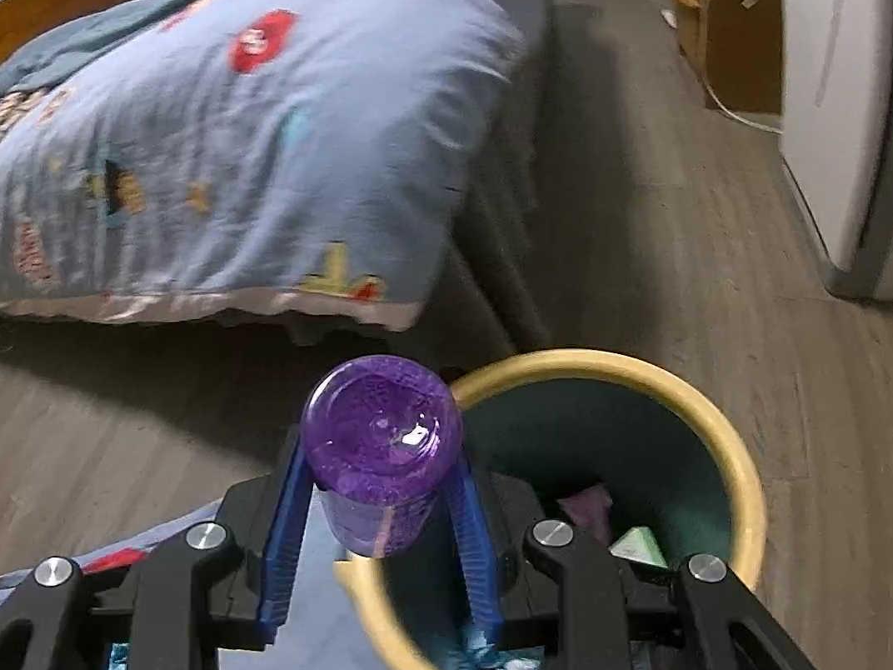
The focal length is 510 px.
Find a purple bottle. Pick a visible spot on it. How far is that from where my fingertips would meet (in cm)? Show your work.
Where the fingertips would meet: pixel (382, 458), depth ≈ 12.9 cm
Purple bottle: pixel (383, 434), depth ≈ 10.1 cm
Ahead = object depth − fingertip depth = 10.1 − 12.9 = -2.8 cm
Right of the fingertips ≈ 0.0 cm
Down from the fingertips ≈ -1.3 cm
Distance = √(ahead² + right² + down²) = √((-2.8)² + 0.0² + (-1.3)²) = 3.1 cm
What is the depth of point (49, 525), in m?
0.73
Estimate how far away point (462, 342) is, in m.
0.53
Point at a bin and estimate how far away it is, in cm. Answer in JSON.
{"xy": [559, 419], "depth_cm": 38.1}
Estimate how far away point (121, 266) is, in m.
0.65
